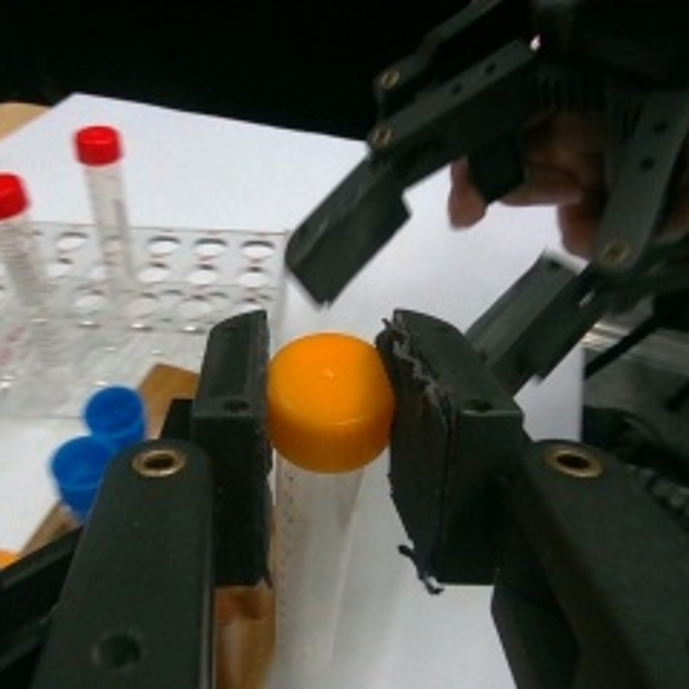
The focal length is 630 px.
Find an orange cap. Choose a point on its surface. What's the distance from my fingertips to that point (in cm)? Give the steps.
Where the fingertips would meet: at (322, 386), depth ≈ 11.4 cm
Orange cap: at (331, 391), depth ≈ 8.5 cm
Ahead = object depth − fingertip depth = 8.5 − 11.4 = -2.9 cm
Right of the fingertips ≈ -0.1 cm
Down from the fingertips ≈ -0.1 cm
Distance = √(ahead² + right² + down²) = √((-2.9)² + (-0.1)² + (-0.1)²) = 2.9 cm
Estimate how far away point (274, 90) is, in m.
1.04
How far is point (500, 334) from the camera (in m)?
0.14
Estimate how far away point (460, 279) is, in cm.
41.0
